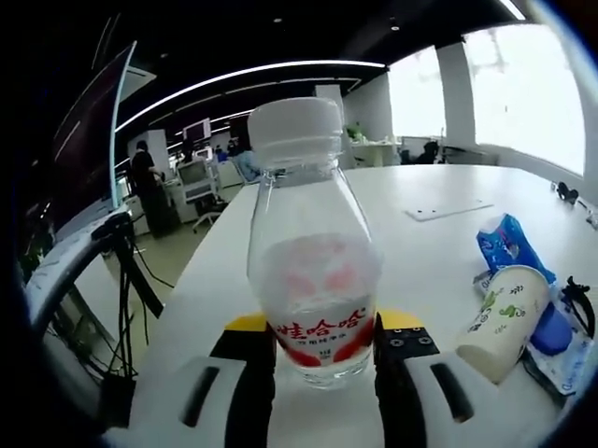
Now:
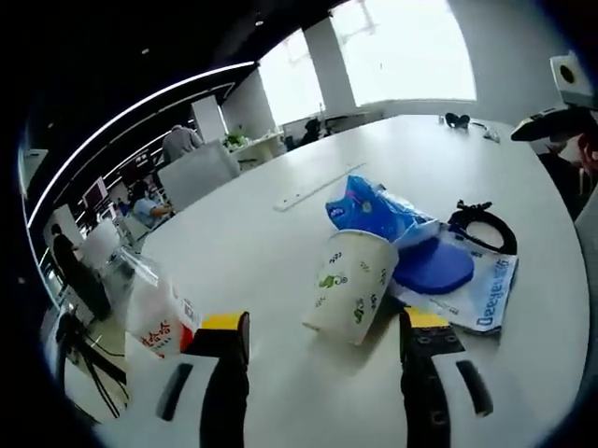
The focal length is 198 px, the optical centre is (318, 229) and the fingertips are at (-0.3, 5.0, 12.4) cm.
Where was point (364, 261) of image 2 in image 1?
[537, 301]
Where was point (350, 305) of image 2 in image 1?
[520, 340]
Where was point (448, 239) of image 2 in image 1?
[559, 308]
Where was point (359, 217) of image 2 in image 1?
[503, 257]
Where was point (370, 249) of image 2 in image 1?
[540, 292]
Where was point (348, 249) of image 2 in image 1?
[528, 286]
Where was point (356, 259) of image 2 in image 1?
[532, 297]
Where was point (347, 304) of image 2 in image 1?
[518, 338]
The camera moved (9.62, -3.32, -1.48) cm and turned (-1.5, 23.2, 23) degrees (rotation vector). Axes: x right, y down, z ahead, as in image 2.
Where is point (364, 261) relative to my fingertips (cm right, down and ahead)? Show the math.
Match in image 1: (537, 301)
Lens distortion: too large to triangulate
Depth ≈ 14.4 cm
Right of the camera = (x - centre x) × depth / focal length = (364 - 318) × 14.4 / 198 = 3.3 cm
Down from the camera = (y - centre y) × depth / focal length = (261 - 229) × 14.4 / 198 = 2.3 cm
From the fingertips = (right, down, depth) - fingertips = (3.3, 2.3, 14.4) - (-0.3, 5.0, 12.4) = (3.6, -2.7, 2.0) cm
Between the fingers? no
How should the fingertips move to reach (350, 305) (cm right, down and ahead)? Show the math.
Match in image 1: (520, 340)
Lens distortion: too large to triangulate
Depth ≈ 13.0 cm
Right of the camera ≈ 2.3 cm
Down from the camera ≈ 5.3 cm
From the fingertips = (right, down, depth) - fingertips = (2.3, 5.3, 13.0) - (-0.3, 5.0, 12.4) = (2.6, 0.3, 0.6) cm
Between the fingers? maybe
